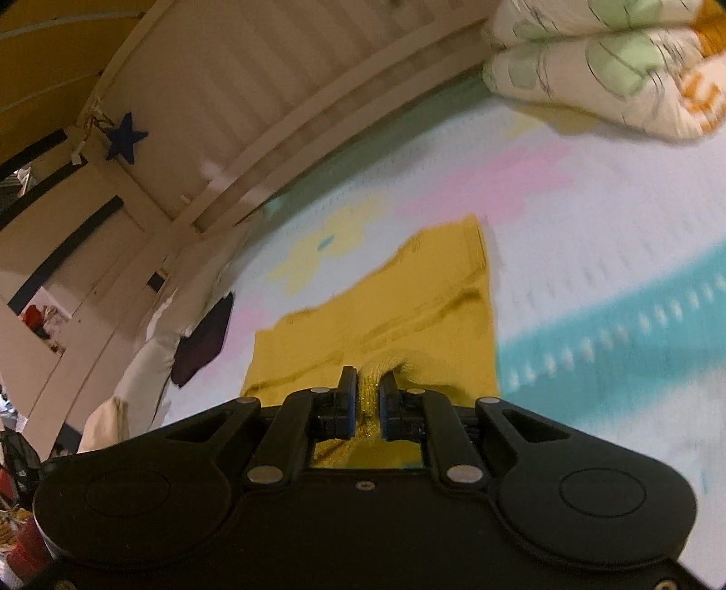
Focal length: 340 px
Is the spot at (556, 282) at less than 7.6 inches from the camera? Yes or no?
no
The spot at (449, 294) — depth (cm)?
33 centimeters
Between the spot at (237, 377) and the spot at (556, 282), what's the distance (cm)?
50 centimeters
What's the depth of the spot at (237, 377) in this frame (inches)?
21 inches
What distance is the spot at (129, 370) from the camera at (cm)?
71 centimeters
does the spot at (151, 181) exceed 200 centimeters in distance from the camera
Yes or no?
no
